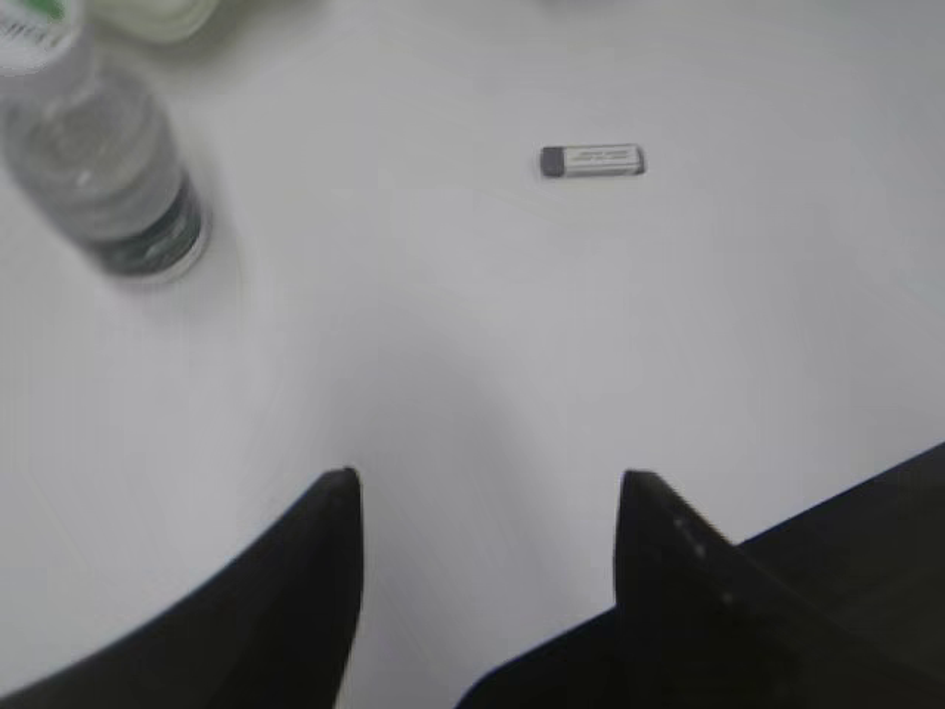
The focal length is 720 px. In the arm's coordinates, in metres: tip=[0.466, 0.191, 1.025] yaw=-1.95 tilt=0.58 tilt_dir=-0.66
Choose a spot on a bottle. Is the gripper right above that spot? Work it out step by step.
Bottle: at (90, 148)
Where the gripper would land: (389, 490)
Gap right in the image ≈ -0.114 m
Gap up in the image ≈ 0.120 m
Image right, in the arm's axes = (cos(yaw), sin(yaw)) = (cos(-1.95), sin(-1.95)) = (-0.370, -0.929)
Image up, in the arm's axes = (-sin(yaw), cos(yaw)) = (0.929, -0.370)
Move = gap right × image right + gap up × image up = -0.114 × (-0.370, -0.929) + 0.120 × (0.929, -0.370) = (0.154, 0.062) m
New position = tip + move = (0.466, 0.191) + (0.154, 0.062) = (0.620, 0.253) m
Distance to move = √(0.154² + 0.062²) = 0.166 m
Lined up (within 0.02 m)? 0.166 ≥ 0.02, so no
